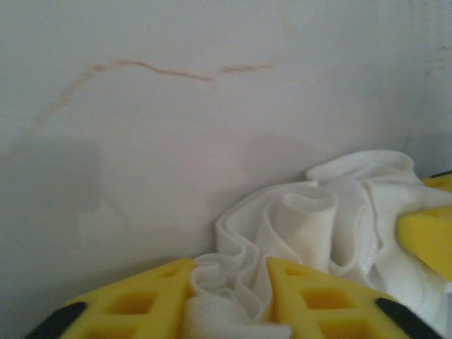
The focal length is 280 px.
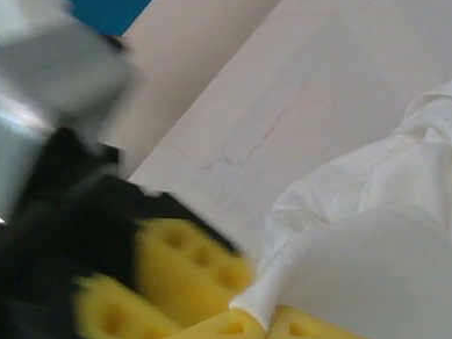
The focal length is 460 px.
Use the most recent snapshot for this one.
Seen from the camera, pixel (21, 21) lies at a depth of 12 cm.
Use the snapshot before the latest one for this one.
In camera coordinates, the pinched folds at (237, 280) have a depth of 8 cm.
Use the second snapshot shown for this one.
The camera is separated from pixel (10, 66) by 10 cm.
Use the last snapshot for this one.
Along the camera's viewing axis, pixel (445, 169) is 28 cm out.
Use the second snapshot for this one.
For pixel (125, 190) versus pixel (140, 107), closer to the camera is pixel (125, 190).
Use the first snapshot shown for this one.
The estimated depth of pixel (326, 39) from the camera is 14 cm.
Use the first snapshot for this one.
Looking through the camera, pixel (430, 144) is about 20 cm away.
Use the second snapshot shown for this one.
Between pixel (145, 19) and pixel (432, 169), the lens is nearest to pixel (432, 169).
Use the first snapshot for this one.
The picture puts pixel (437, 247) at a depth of 12 cm.
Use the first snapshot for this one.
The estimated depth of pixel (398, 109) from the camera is 18 cm.
